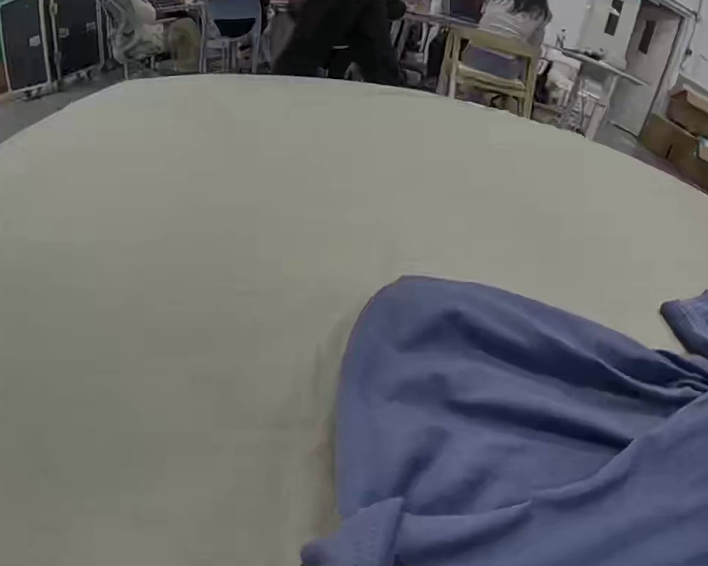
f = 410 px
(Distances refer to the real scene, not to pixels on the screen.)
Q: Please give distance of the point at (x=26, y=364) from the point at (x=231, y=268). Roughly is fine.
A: 19 cm
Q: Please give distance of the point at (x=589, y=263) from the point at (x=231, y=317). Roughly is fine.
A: 39 cm
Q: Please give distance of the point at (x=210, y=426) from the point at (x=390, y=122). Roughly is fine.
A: 68 cm
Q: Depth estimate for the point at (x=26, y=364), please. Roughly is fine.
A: 24 cm
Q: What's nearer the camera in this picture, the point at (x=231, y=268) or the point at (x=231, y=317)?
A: The point at (x=231, y=317)
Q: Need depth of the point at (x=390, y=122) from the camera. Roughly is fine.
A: 76 cm
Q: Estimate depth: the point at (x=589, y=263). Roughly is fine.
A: 44 cm
